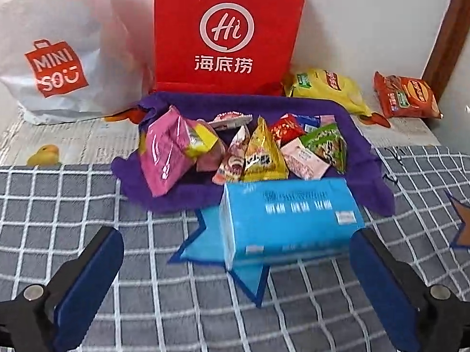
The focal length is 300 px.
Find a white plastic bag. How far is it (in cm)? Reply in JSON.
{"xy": [58, 45], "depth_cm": 35.2}
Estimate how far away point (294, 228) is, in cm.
29.7
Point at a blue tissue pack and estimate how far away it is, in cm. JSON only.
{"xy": [280, 221], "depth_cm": 30.0}
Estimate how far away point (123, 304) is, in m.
0.262
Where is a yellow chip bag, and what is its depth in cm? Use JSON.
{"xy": [317, 82], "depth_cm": 56.7}
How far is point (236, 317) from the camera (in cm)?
27.0
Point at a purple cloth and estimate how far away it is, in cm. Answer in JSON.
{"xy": [194, 191], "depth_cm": 34.4}
